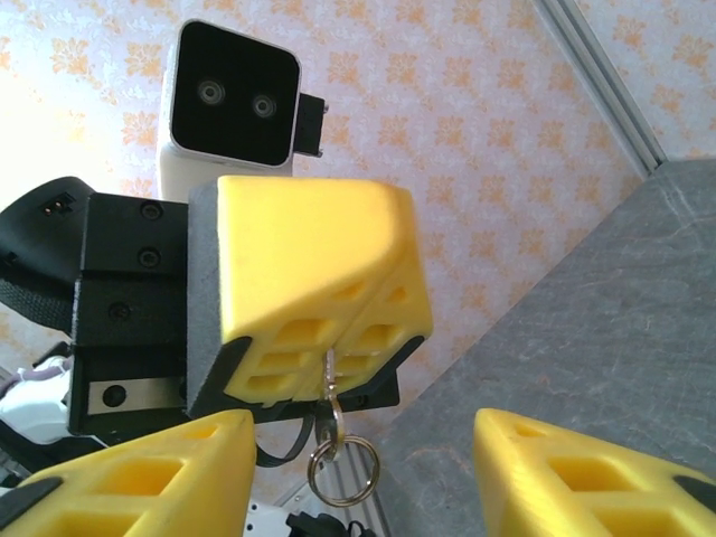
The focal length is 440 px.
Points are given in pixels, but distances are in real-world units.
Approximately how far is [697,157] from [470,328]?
0.46 m

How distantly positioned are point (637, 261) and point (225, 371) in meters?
0.66

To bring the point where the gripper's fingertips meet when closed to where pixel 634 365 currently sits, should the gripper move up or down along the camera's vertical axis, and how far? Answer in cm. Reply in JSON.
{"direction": "down", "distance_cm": 7.6}

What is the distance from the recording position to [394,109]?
2.269 ft

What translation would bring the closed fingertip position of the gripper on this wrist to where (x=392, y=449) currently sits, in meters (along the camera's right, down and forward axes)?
(0.045, 0.246, 0.572)

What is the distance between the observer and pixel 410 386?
30.51 inches

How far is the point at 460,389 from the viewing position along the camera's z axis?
659mm

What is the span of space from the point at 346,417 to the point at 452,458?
252 millimetres

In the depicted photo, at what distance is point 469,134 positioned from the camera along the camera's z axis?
2.373ft

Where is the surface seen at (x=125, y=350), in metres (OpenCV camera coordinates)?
(-0.068, 0.025, 0.125)

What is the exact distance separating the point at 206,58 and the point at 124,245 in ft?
0.23

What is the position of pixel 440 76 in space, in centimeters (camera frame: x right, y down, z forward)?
(12.4, -30.1, 69.7)

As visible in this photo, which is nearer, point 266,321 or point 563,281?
point 266,321

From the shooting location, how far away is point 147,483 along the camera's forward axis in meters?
0.07

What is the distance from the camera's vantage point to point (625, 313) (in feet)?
1.79

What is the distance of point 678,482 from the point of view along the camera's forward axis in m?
0.06

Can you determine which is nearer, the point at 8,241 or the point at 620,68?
the point at 8,241

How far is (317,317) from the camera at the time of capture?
8.3 centimetres

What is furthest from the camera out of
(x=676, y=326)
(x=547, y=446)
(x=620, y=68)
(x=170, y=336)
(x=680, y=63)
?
(x=620, y=68)

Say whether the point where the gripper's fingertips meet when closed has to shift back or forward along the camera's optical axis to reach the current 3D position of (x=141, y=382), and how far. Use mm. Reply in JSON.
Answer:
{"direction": "forward", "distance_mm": 32}

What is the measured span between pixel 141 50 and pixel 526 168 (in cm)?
62.6

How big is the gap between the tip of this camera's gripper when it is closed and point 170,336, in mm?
66

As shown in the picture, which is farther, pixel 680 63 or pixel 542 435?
pixel 680 63

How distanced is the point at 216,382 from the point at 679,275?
60.8cm

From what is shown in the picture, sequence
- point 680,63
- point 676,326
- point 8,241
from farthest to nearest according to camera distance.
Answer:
point 680,63 > point 676,326 > point 8,241

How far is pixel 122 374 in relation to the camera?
0.12 m

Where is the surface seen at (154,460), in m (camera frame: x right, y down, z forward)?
(-0.034, 0.032, 0.072)
